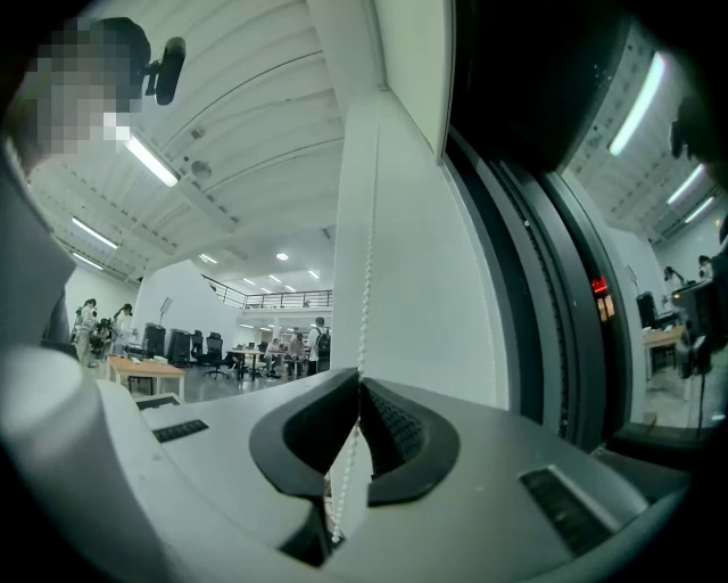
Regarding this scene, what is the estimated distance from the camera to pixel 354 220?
30.1cm

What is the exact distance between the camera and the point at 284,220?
5.839ft

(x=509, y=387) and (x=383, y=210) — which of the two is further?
(x=383, y=210)

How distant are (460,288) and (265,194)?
2015mm

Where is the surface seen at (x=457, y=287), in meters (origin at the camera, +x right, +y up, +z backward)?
(0.140, 0.003, -0.226)

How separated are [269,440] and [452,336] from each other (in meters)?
0.227

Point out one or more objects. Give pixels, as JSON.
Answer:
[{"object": "chain", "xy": [365, 305]}]

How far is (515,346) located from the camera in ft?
0.539

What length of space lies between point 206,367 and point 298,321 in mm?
2468

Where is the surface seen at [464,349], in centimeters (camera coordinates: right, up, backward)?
(13.7, -7.8, -19.8)

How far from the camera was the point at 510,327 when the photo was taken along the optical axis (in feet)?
0.579

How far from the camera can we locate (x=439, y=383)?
7.62 inches

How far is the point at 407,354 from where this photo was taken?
0.218 m

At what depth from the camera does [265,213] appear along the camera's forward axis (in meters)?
1.818

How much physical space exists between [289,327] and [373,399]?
13.198ft

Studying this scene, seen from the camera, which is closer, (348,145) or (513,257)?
(513,257)

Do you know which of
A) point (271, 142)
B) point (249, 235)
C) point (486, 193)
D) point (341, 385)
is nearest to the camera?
point (341, 385)

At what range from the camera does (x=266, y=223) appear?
5.930ft
